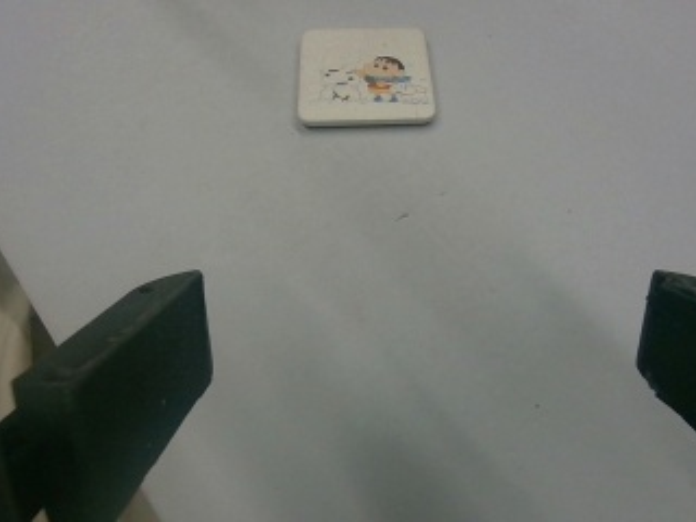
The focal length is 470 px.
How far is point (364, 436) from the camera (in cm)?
14.4
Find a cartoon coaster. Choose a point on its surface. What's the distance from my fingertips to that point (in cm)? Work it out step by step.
Where the fingertips would meet: pixel (419, 288), depth ≈ 11.2 cm
Cartoon coaster: pixel (364, 70), depth ≈ 20.7 cm
Forward = object depth − fingertip depth = 20.7 − 11.2 = 9.5 cm
Right of the fingertips ≈ -1.7 cm
Down from the fingertips ≈ -9.0 cm
Total distance = √(forward² + right² + down²) = √(9.5² + (-1.7)² + (-9.0)²) = 13.2 cm
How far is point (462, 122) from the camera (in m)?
0.20
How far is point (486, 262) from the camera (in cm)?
17.2
